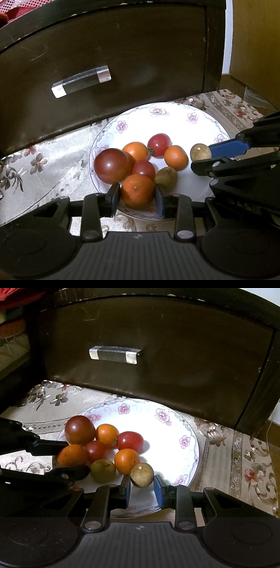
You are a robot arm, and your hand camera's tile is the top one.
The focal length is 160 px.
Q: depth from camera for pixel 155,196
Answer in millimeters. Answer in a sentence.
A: Pixel 155,196 has a depth from the camera of 149 mm.
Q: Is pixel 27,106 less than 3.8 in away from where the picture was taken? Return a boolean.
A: false
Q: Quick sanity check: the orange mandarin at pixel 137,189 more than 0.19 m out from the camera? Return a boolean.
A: false
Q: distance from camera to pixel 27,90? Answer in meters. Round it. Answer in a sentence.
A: The range from the camera to pixel 27,90 is 0.20 m.
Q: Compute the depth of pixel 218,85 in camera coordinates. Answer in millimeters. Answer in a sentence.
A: Relative to the camera, pixel 218,85 sits at a depth of 305 mm.
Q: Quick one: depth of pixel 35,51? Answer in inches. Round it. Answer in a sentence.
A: The estimated depth of pixel 35,51 from the camera is 7 in.
